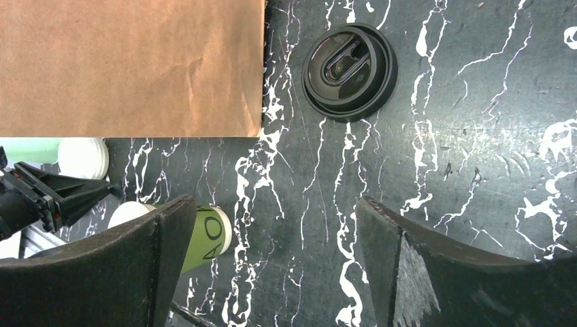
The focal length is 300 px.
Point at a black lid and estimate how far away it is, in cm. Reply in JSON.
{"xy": [349, 73], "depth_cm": 25.9}
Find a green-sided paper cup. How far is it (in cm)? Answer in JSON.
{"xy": [211, 238], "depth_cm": 32.6}
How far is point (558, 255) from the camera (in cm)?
20.7
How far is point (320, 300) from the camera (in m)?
0.299
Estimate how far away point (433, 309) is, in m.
0.073
